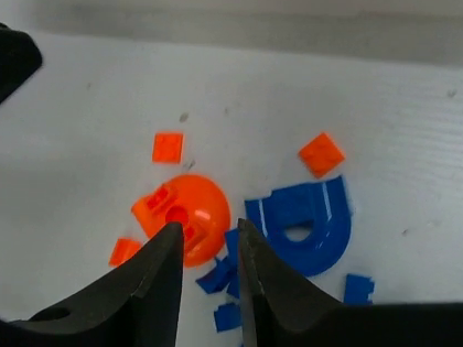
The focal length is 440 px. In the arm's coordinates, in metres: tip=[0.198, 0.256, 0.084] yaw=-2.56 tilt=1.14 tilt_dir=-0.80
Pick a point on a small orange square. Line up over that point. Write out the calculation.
Small orange square: at (322, 154)
Where the gripper would land: (266, 242)
Gap right in the image ~ 0.029 m
Gap up in the image ~ 0.038 m
Image right, in the arm's axes = (cos(yaw), sin(yaw)) = (cos(-2.56), sin(-2.56)) = (-0.836, -0.549)
Image up, in the arm's axes = (-sin(yaw), cos(yaw)) = (0.549, -0.836)
Move = gap right * image right + gap up * image up = 0.029 * (-0.836, -0.549) + 0.038 * (0.549, -0.836) = (-0.003, -0.048) m
Goal = tip + move = (0.198, 0.256) + (-0.003, -0.048) = (0.195, 0.208) m
Distance to move = sqrt((-0.003)**2 + (-0.048)**2) = 0.048 m
Lined up before moving (within 0.02 m)? 0.048 >= 0.02, so no
